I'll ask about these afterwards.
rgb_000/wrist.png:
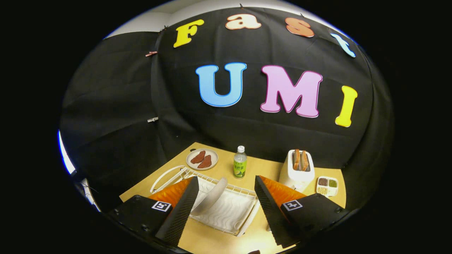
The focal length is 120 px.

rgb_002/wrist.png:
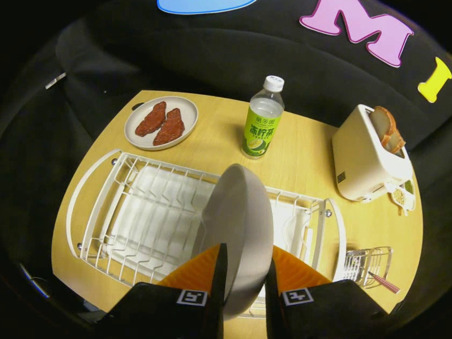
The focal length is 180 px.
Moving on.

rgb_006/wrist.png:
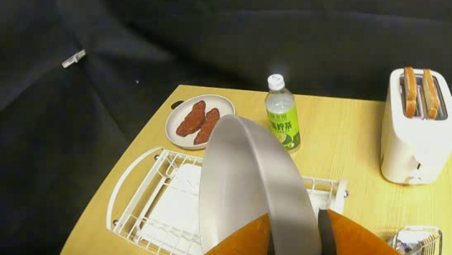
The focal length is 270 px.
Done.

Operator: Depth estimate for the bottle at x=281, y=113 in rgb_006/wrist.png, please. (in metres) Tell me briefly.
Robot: Close to 0.497 m.
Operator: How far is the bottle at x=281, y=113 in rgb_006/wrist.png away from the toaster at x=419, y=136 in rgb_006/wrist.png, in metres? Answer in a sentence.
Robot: I get 0.252 m.
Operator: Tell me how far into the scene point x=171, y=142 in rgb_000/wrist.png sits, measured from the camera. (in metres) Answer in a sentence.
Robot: It's about 1.029 m away.
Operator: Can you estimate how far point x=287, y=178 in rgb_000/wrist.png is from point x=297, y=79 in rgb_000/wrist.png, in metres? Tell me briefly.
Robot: About 0.558 m, straight-line.
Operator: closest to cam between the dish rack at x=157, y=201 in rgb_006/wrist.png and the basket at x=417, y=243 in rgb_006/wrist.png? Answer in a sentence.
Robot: The basket is in front.
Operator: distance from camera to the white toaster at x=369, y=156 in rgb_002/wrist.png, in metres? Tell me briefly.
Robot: Around 0.243 m.
